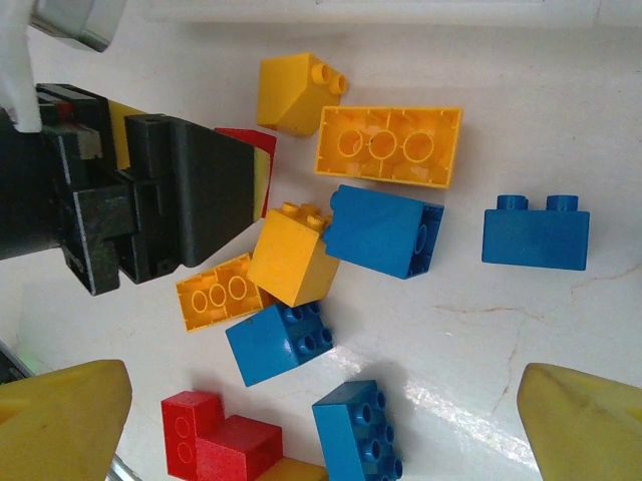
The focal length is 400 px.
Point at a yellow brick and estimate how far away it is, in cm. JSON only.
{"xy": [291, 266], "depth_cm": 18.5}
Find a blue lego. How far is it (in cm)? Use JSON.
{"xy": [355, 431], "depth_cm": 17.2}
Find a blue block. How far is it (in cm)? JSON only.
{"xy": [549, 237], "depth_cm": 12.9}
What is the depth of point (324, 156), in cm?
18.7
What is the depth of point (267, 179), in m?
0.181
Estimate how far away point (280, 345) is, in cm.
19.0
